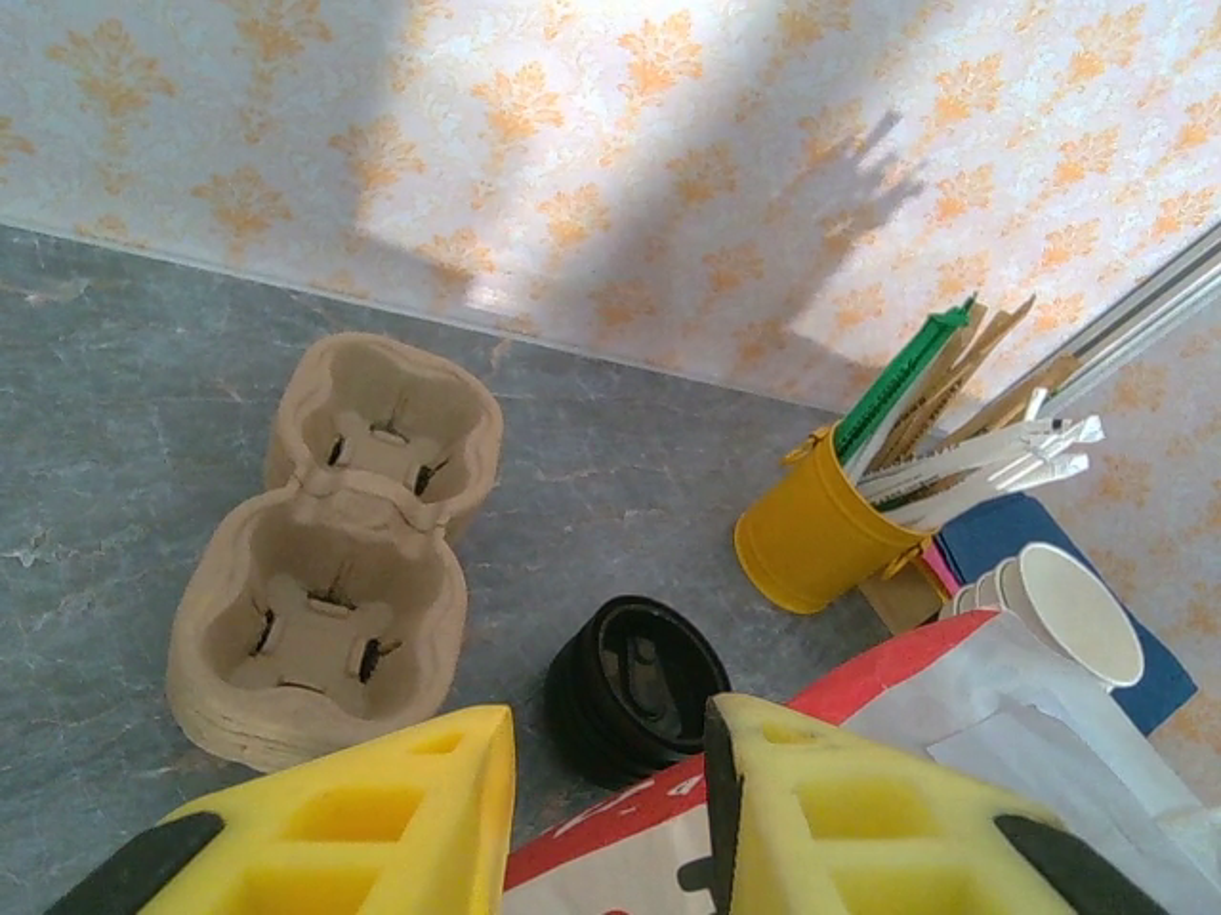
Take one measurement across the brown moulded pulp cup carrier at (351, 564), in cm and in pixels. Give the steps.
True span ≈ 10.5 cm
Edges: (224, 519), (466, 606)
Apparent span = sqrt((466 - 224)^2 + (606 - 519)^2) = 257 px
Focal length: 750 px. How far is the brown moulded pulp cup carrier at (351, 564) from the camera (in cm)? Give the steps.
Distance from the camera = focal length * true span / apparent span = 750 * 10.5 / 257 = 30.6 cm
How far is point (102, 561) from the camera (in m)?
0.35
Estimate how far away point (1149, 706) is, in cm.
57.1
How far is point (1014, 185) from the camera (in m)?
0.59
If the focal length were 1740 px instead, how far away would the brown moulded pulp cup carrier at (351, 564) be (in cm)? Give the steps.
Distance from the camera = focal length * true span / apparent span = 1740 * 10.5 / 257 = 71.1 cm
